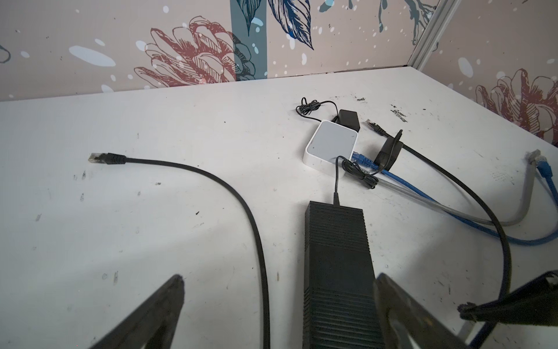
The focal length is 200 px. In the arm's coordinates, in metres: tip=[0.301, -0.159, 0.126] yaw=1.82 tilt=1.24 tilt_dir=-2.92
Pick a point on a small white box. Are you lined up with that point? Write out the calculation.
Small white box: pixel (330, 144)
Going straight down, the gripper lands at: (263, 326)
Gap right in the picture: about 0.099 m
Gap up in the picture: about 0.222 m
Picture right, in the arm's axes = (cos(yaw), sin(yaw)) = (cos(1.82), sin(1.82)) = (-0.247, 0.969)
Picture up, in the arm's axes = (-sin(yaw), cos(yaw)) = (-0.969, -0.247)
Move = gap right * picture right + gap up * picture up = 0.099 * (-0.247, 0.969) + 0.222 * (-0.969, -0.247) = (-0.240, 0.041) m
Goal = tip + move = (0.301, -0.159) + (-0.240, 0.041) = (0.061, -0.118) m
Length of the move = sqrt((-0.240)^2 + 0.041^2) = 0.243 m
Lined up (within 0.02 m)? 0.243 >= 0.02, so no
